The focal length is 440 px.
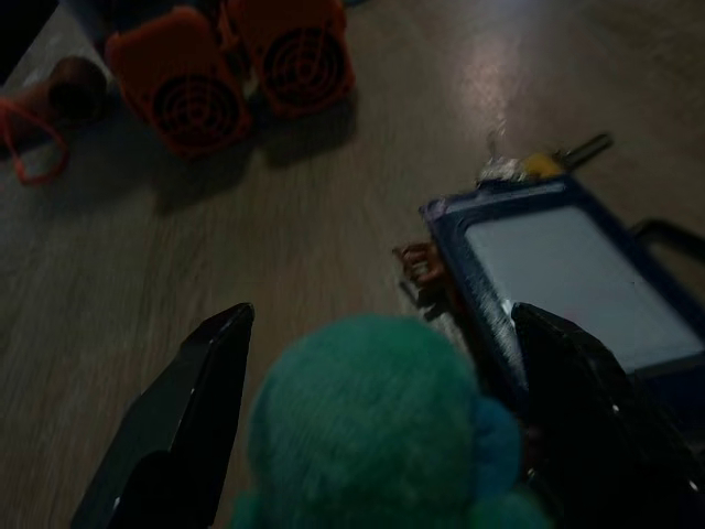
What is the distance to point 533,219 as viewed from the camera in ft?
0.552

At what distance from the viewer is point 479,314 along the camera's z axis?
0.147 m

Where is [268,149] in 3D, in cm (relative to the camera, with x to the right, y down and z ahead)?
(-5.5, -7.6, 28.7)

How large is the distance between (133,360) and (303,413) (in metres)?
0.141

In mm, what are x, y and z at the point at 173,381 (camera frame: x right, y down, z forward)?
(-31, 20, 76)

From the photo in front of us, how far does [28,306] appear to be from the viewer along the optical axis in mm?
255

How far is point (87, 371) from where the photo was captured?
21.4 centimetres

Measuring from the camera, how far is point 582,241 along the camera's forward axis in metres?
0.158

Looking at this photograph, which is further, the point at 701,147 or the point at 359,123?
the point at 359,123

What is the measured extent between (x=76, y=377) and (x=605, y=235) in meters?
0.242

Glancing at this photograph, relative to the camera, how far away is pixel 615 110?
0.233m

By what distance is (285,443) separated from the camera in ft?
0.345

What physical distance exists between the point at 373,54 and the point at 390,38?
2.5 cm

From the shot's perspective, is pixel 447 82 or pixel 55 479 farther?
pixel 447 82

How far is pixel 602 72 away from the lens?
10.06 inches

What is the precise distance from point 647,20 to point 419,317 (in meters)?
0.255

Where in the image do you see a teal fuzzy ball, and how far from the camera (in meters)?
(375, 430), 0.098 meters

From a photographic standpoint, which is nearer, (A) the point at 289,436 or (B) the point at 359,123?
(A) the point at 289,436
